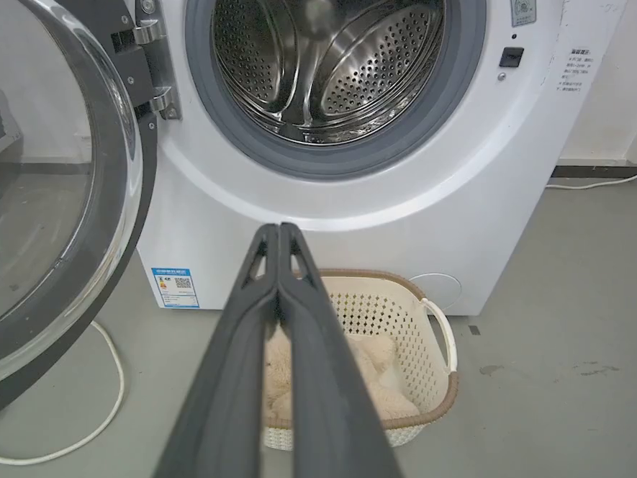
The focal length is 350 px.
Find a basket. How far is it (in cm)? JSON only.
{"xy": [381, 304], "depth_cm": 59.9}
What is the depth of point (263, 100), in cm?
50.3
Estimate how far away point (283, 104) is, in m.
0.513
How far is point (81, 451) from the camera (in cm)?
51.5
